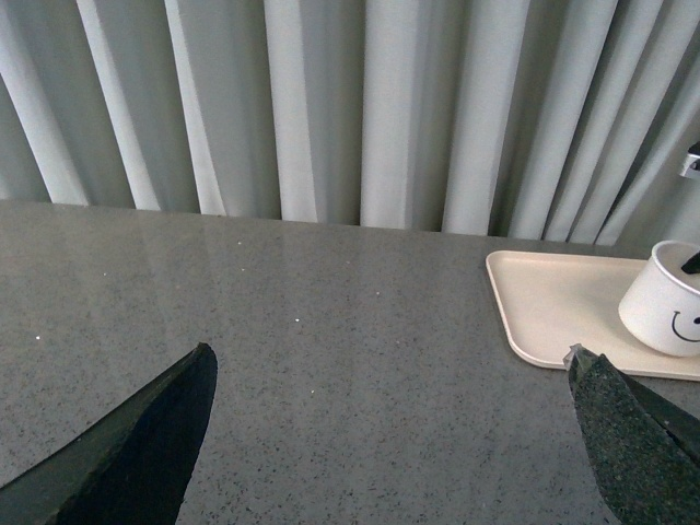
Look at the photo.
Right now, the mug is 16.5 inches from the gripper tips.
